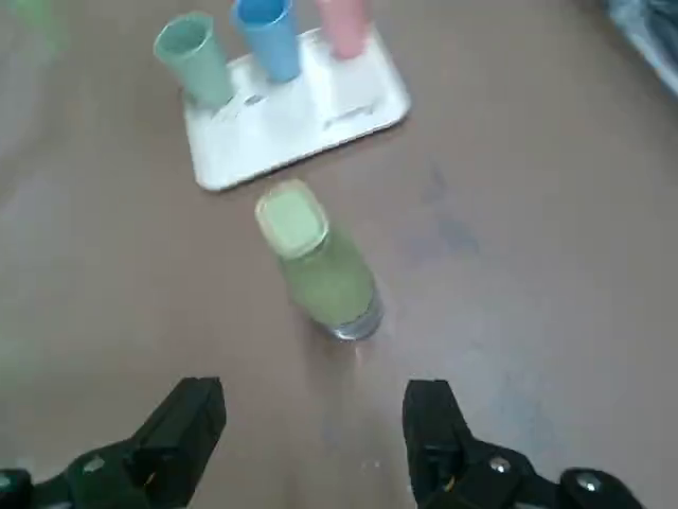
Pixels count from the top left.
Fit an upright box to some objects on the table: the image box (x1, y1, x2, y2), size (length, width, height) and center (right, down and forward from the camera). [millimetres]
green bottle: [256, 180, 382, 340], [63, 57, 230], [0, 26, 355] mm

